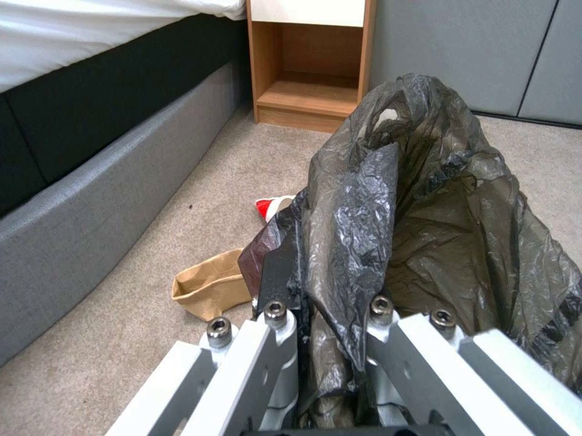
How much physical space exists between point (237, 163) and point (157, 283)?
0.41m

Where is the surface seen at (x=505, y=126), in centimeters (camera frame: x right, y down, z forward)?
(78.8, -26.2, 106.7)

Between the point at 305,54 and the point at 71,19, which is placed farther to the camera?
the point at 305,54

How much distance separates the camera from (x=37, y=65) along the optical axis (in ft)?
1.41

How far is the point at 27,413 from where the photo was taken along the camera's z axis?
482 mm

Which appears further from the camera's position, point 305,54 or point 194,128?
point 305,54

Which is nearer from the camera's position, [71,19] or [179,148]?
[71,19]

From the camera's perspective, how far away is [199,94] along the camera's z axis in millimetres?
905

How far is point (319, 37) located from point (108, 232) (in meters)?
0.97

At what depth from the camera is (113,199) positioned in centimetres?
64.1

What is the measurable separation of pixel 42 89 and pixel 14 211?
164mm

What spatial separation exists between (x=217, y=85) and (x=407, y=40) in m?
0.70

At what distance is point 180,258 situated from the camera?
69.6 centimetres

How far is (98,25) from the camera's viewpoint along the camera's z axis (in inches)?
19.16

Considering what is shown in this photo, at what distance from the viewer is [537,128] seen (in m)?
1.06

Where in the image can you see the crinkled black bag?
[425, 200]

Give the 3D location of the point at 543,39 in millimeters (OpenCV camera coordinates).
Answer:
(833, -449, 961)

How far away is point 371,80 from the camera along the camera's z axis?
120.3 centimetres
